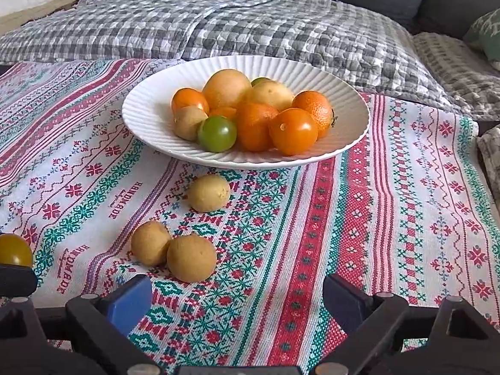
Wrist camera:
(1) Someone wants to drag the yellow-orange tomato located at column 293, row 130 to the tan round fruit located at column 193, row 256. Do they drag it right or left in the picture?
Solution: Left.
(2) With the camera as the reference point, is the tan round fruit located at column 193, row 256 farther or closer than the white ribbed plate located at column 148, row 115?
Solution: Closer.
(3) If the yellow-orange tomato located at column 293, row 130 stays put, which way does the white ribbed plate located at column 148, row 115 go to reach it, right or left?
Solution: Right.
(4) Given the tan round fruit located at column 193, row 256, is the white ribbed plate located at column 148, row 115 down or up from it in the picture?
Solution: Up.
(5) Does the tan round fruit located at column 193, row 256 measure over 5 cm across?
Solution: No.
